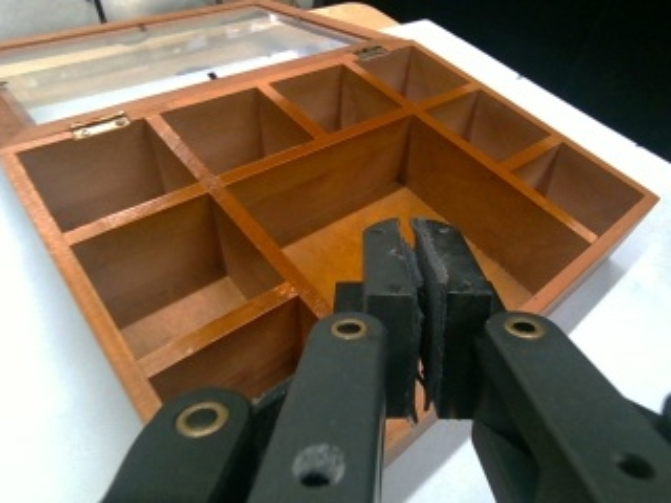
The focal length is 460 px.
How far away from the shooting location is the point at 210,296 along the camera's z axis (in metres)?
0.221

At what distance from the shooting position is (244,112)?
0.862ft

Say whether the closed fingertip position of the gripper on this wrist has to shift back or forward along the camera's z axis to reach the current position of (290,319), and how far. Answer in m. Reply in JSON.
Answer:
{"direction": "forward", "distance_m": 0.064}

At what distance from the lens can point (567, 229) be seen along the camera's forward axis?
212mm

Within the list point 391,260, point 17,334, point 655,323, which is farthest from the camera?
point 655,323

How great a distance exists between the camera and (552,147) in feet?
0.835

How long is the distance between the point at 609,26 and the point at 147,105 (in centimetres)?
96.4

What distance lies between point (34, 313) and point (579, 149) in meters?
0.294

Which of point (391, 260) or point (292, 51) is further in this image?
point (292, 51)

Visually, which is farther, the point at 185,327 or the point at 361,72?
the point at 361,72

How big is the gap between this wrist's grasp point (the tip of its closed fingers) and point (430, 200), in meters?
0.175

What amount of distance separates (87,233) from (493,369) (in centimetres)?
16.0

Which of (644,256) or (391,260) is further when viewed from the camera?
(644,256)

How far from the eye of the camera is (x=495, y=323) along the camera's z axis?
0.073 metres

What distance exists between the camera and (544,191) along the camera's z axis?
279 mm

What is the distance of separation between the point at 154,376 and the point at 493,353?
11.1 centimetres

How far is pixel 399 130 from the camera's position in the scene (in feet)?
0.855

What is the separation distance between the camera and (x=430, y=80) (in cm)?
31.7

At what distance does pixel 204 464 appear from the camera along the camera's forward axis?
0.173ft

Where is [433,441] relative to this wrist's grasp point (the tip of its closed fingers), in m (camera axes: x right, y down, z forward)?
(0.025, 0.077, 0.077)

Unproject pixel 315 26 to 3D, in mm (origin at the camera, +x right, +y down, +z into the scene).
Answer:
(-16, -185, 374)

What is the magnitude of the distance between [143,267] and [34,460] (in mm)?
80

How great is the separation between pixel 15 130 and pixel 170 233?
0.096 m

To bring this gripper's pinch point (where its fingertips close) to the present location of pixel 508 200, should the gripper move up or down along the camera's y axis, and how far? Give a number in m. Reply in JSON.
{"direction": "up", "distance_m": 0.029}

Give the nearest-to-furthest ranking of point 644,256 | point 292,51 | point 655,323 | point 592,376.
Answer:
point 592,376 → point 655,323 → point 644,256 → point 292,51

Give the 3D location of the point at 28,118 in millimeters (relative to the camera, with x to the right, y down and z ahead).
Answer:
(-155, -68, 238)

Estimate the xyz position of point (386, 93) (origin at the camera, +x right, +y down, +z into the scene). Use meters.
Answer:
(0.031, -0.094, 0.270)
